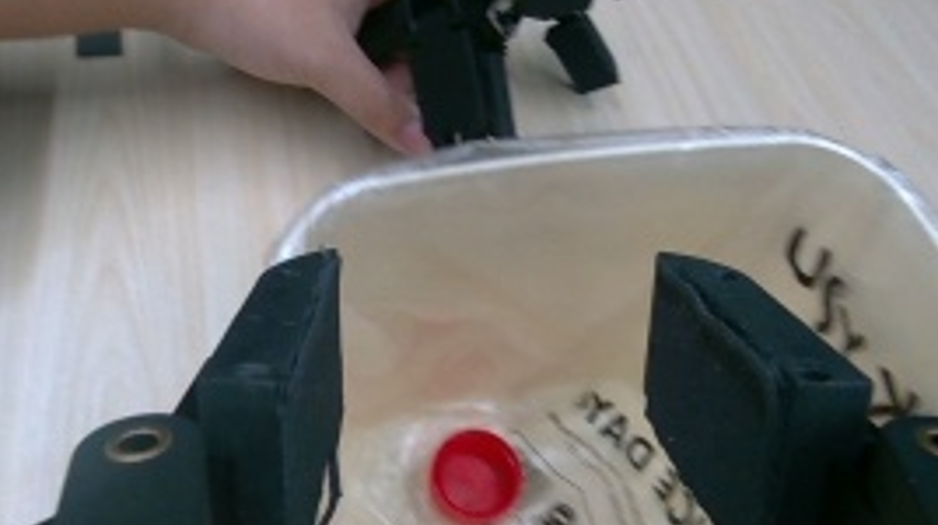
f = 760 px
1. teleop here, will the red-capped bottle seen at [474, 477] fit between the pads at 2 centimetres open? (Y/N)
N
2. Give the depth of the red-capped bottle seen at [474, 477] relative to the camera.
Roughly 26.8 centimetres from the viewpoint.
